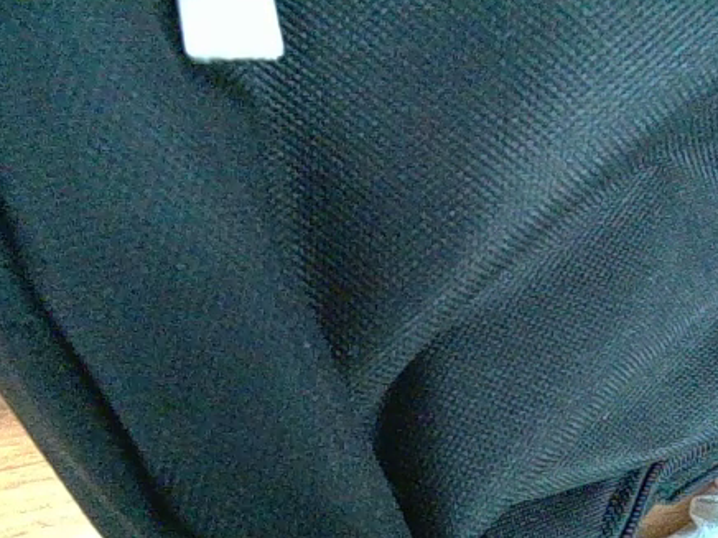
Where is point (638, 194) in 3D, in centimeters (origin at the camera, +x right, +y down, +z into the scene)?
(4.6, -1.2, 10.4)

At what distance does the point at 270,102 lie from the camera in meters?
0.092

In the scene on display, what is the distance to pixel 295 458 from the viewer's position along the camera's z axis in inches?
3.33

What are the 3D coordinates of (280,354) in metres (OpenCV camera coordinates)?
(-0.010, 0.012, 0.088)

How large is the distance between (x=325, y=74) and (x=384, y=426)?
0.176 ft

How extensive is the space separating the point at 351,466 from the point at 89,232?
0.046 m

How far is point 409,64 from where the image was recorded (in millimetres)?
91

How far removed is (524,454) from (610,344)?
0.082 feet

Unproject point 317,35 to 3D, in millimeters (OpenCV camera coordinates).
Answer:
(-5, -31, 90)

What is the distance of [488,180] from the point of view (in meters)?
0.092

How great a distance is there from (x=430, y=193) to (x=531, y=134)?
0.017m

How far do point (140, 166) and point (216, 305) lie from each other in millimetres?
20

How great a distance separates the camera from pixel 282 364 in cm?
8.8

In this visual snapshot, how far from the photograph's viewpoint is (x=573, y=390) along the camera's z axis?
106mm

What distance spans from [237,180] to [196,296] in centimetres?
1.7

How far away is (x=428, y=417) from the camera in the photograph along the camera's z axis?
0.098 m

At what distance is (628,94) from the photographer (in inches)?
3.69

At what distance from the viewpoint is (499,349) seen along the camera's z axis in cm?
10.1
